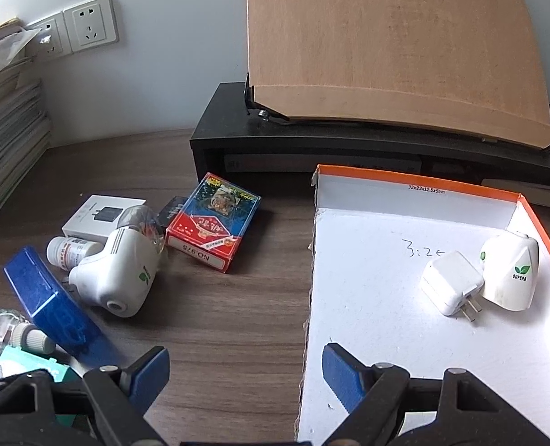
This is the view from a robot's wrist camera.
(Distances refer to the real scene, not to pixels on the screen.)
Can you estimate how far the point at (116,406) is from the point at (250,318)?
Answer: Just about 18cm.
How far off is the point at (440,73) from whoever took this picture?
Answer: About 32cm from the camera.
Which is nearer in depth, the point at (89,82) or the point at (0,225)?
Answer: That's the point at (0,225).
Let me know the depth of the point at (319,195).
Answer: It's about 33cm away.
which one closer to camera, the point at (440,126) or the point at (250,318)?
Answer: The point at (250,318) is closer.
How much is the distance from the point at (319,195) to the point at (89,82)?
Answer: My estimate is 43cm.
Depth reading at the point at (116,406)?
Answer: The point at (116,406) sits about 6cm away.
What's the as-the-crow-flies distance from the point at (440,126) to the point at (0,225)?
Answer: Around 55cm, point to point.
